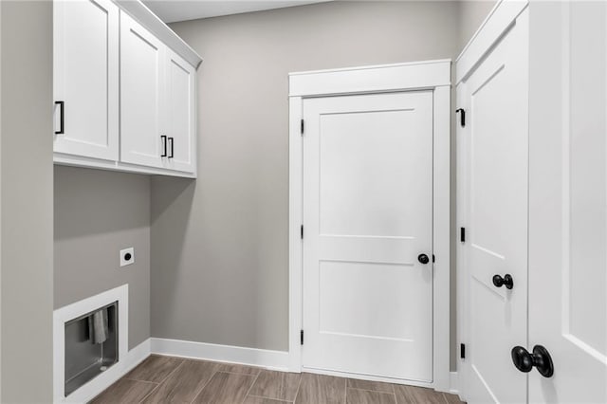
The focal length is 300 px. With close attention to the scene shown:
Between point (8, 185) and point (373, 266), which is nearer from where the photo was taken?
point (8, 185)

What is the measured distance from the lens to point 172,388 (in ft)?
6.68

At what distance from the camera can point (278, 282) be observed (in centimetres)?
229

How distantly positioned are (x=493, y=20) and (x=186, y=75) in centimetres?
198

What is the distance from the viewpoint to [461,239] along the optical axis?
1.92 meters

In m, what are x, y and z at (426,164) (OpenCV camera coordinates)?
(0.83, -0.25, 2.06)

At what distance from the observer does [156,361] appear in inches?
93.2

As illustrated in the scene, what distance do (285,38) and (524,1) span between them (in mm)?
1568

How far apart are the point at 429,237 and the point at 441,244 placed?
9 centimetres

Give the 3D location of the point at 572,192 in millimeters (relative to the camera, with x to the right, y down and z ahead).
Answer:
(600, -22, 677)

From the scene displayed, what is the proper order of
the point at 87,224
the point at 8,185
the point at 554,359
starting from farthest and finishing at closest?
the point at 87,224
the point at 554,359
the point at 8,185

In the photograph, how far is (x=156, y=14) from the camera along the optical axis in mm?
2367

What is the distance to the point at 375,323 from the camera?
214 centimetres

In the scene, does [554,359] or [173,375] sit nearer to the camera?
[554,359]

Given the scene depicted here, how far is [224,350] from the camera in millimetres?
2375

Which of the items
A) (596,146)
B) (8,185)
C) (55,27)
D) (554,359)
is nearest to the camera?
(8,185)

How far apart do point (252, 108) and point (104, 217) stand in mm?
1287

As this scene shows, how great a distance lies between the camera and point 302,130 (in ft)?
7.35

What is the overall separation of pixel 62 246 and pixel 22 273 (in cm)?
163

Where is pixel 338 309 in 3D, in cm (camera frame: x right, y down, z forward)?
(25, 78, 220)

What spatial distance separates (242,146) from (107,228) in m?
1.09

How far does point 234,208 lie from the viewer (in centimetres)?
236

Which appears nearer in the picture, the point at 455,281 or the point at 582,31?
the point at 582,31
